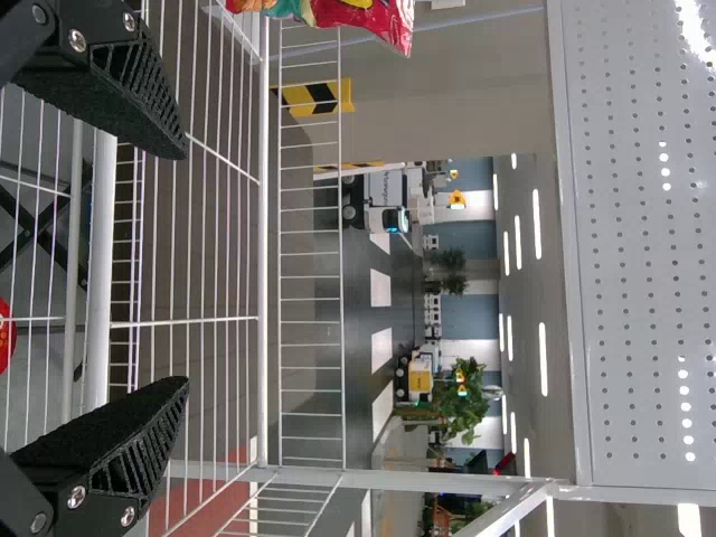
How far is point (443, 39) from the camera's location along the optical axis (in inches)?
60.89

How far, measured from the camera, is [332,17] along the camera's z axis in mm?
499

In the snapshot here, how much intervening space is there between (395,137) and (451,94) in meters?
0.405

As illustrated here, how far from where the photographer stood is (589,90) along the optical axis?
480 mm

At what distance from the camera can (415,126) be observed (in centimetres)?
183.9

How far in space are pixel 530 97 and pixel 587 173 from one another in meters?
1.309

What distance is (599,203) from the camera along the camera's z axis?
46.8cm

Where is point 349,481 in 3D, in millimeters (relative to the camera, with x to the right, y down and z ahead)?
(-15, 236, 479)

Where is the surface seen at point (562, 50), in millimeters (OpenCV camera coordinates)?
(222, -241, 488)

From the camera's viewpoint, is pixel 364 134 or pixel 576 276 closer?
pixel 576 276

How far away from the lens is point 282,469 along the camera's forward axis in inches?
19.80

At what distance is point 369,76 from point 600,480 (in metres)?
1.484

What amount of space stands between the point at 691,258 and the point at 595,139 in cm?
15.8

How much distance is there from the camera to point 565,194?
47.4 cm

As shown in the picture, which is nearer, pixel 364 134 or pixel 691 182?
pixel 691 182

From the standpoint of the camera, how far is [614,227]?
463mm

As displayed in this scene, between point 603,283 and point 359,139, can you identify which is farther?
point 359,139

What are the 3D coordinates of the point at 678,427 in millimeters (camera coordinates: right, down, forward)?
(313, 161, 433)

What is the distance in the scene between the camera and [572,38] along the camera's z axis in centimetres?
48.8

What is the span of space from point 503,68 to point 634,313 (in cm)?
128.7

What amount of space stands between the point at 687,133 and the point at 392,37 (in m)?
0.337
